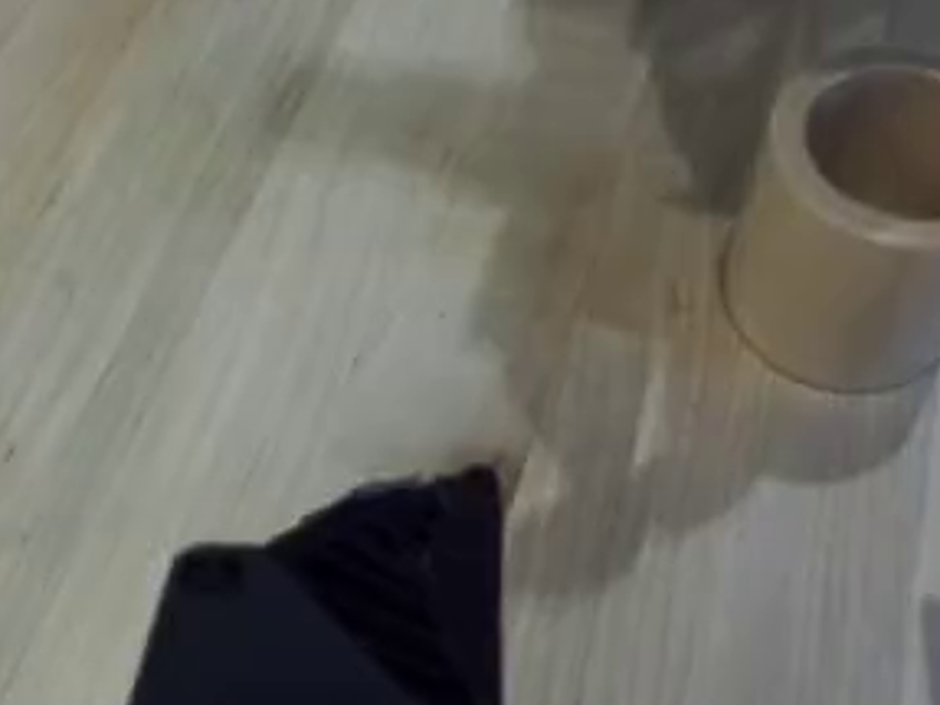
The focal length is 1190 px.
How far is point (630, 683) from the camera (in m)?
0.25
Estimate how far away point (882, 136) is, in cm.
28.3
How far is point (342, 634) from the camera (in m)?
0.14
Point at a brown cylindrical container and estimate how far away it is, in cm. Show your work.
Position in the image: (902, 162)
Edges: (826, 389), (937, 56)
Size in the image = √((937 − 826)² + (389 − 56)²) = 351 px
Real size ≈ 8.0 cm
Distance = focal length × real size / size in the image = 1190 × 8.0 / 351 = 27.1 cm
